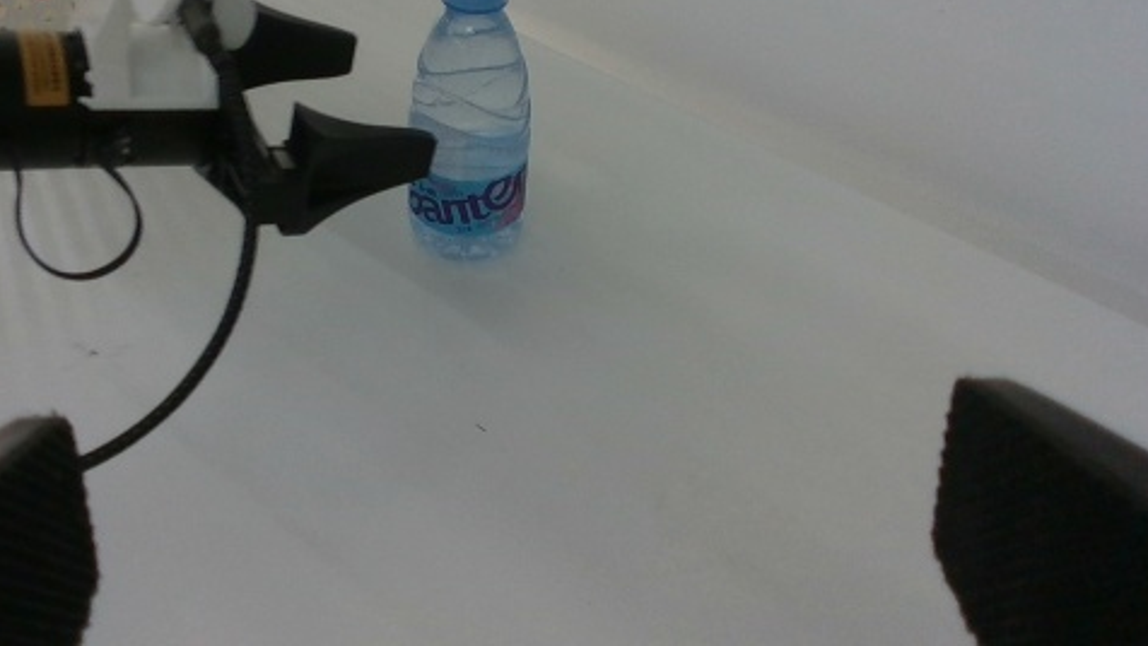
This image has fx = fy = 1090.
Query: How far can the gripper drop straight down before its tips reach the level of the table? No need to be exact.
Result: approx. 30 centimetres
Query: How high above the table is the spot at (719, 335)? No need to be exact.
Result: approx. 0 centimetres
